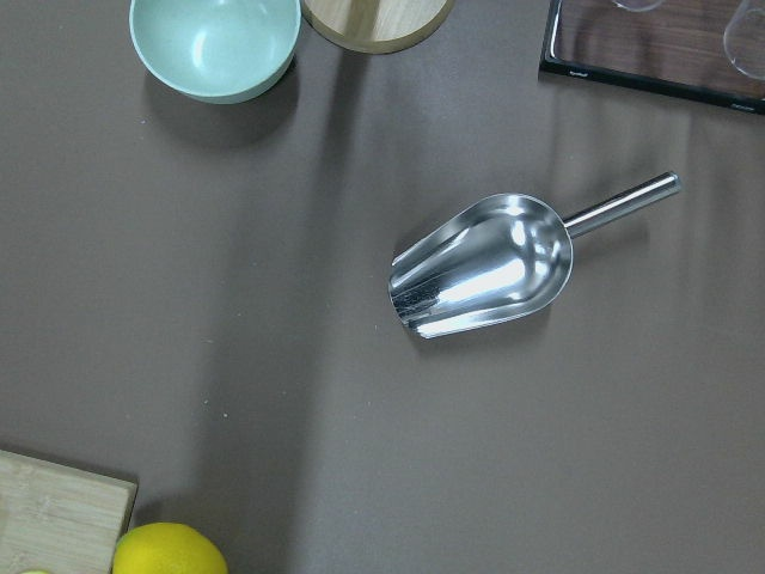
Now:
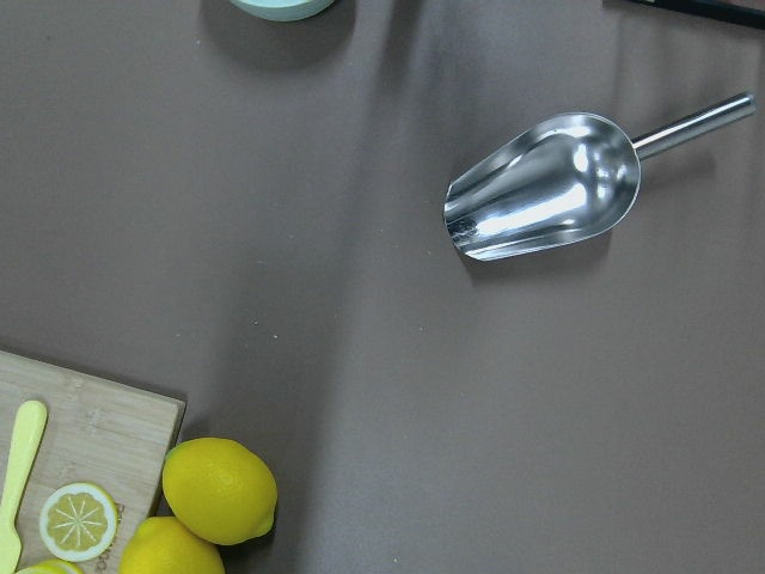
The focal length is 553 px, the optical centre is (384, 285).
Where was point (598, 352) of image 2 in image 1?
[541, 419]
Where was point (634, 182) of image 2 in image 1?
[567, 259]
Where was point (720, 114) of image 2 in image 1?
[646, 193]
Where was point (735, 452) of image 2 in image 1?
[675, 512]
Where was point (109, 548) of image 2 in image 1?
out of view
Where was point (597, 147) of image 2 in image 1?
[533, 224]
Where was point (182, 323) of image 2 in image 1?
[132, 404]
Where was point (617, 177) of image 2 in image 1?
[552, 253]
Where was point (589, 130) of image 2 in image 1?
[524, 210]
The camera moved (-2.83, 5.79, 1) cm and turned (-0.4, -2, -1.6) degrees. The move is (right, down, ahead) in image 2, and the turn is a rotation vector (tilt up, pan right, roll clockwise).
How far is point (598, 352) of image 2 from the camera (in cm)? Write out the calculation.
Same point in image 1: (541, 419)
Lens distortion: small
With the camera's turn undone = (541, 419) rotated by (0.4, 2, 1.6) degrees = (558, 421)
Parallax in y = 421 - 352 = 69 px
Pixels from centre = 421 - 285 = 136 px
Depth = (focal length * move down - pixels from centre * move ahead) / parallax = (553 * 5.79 - 136 * 1) / 69 = (3201.87 - 136) / 69 = 3065.87 / 69 = 44.4 cm
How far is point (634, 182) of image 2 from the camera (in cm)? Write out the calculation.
Same point in image 1: (567, 259)
Lens distortion: small
With the camera's turn undone = (567, 259) rotated by (0.4, 2, 1.6) degrees = (589, 260)
Parallax in y = 260 - 182 = 78 px
Pixels from centre = 260 - 285 = -25 px
Depth = (focal length * move down - pixels from centre * move ahead) / parallax = (553 * 5.79 - (-25) * 1) / 78 = (3201.87 - (-25)) / 78 = 3226.87 / 78 = 41.4 cm
